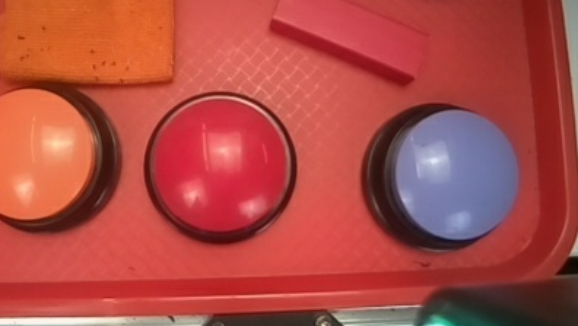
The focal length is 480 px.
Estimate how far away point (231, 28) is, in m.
0.33
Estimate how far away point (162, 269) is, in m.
0.32
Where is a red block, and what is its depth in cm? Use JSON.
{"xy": [314, 18], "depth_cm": 32.2}
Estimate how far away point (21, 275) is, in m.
0.33
